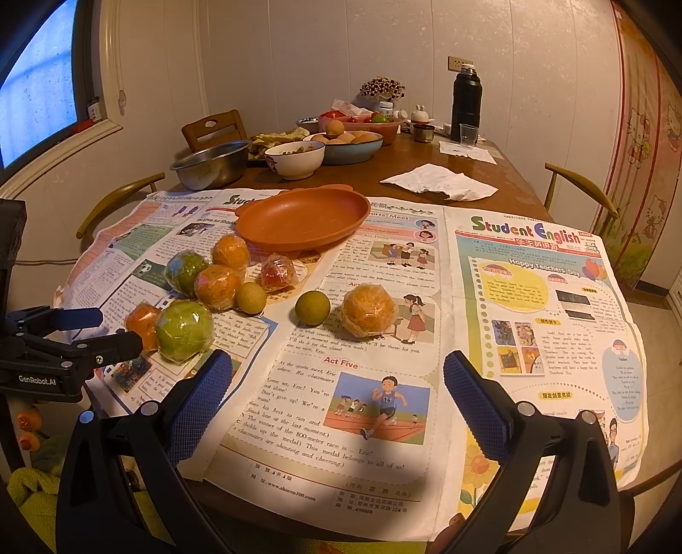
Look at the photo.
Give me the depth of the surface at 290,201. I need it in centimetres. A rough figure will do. approximately 34cm
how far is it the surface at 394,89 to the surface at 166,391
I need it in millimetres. approximately 1188mm
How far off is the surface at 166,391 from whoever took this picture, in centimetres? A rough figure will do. approximately 15cm
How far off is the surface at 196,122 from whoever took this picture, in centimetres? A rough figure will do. approximately 95cm
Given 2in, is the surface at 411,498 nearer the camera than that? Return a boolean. false
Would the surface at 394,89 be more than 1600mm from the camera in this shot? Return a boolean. false
